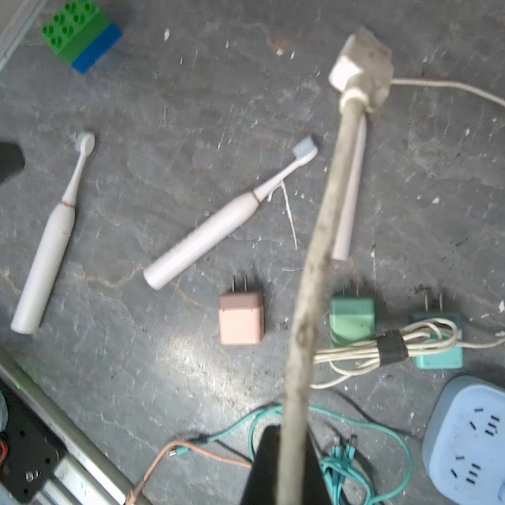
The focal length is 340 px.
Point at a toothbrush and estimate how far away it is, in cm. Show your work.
Location: (237, 211)
Edge pixels: (148, 283), (315, 145)
Size in the image = √((315 - 148)² + (283 - 145)²) = 217 px
Actual size ≈ 20.8 cm
Depth = focal length × actual size / size in the image = 340 × 20.8 / 217 = 32.6 cm
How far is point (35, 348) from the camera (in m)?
0.377
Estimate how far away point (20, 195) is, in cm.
38.6
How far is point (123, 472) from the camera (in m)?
0.360
